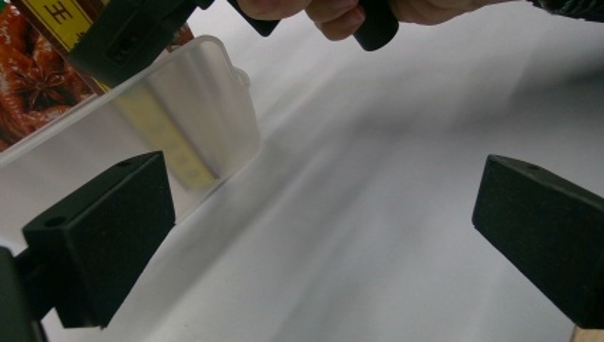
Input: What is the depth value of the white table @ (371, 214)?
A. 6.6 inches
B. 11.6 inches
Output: A
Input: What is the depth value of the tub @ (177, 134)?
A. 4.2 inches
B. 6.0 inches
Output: B
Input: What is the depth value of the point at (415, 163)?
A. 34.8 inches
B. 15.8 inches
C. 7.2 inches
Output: C
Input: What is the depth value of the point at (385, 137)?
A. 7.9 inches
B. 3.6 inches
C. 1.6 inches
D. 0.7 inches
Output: A
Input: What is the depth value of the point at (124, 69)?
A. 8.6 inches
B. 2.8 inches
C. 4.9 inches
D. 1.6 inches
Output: C
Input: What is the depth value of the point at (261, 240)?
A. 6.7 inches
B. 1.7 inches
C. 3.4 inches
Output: A
